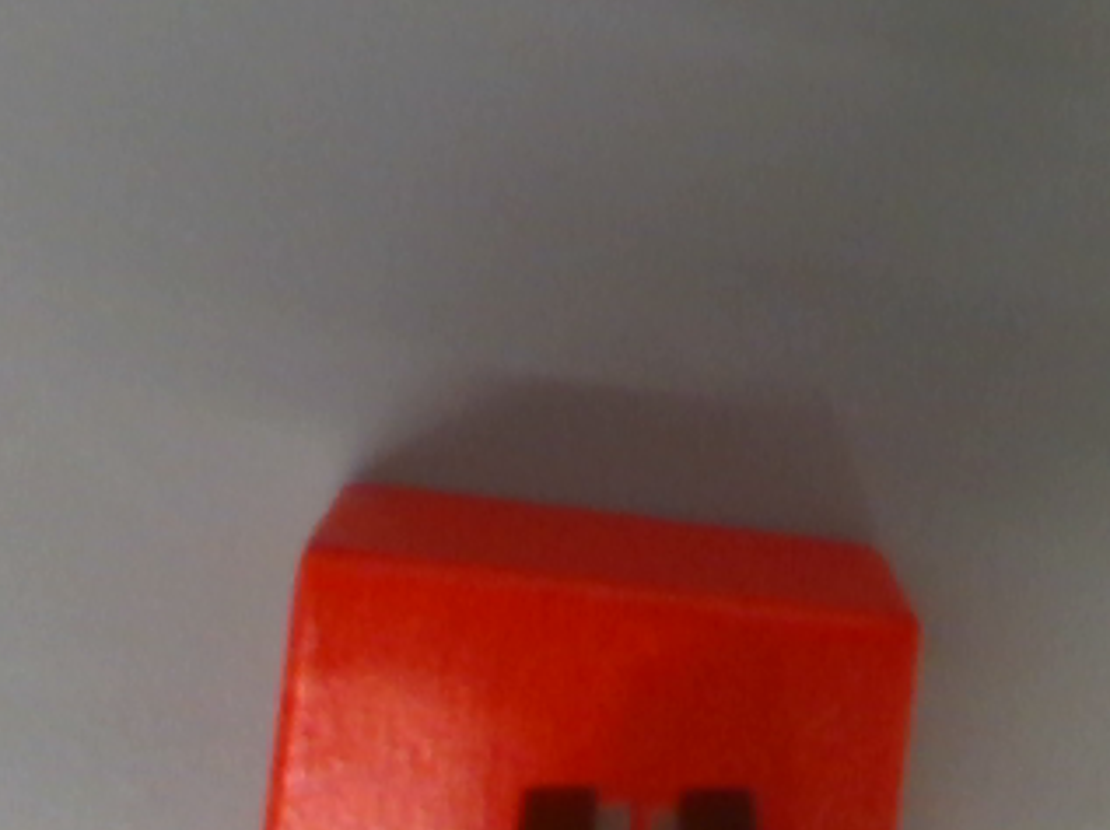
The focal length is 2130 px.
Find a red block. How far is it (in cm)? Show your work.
Pixel: (586, 723)
Opposite edges: (277, 713), (903, 785)
Size in pixels = √((903 − 277)² + (785 − 713)²) = 630 px
Physical size ≈ 4.4 cm
Depth = focal length × physical size / size in pixels = 2130 × 4.4 / 630 = 14.9 cm
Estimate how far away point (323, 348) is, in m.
0.166
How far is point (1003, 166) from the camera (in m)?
0.166
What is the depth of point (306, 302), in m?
0.166
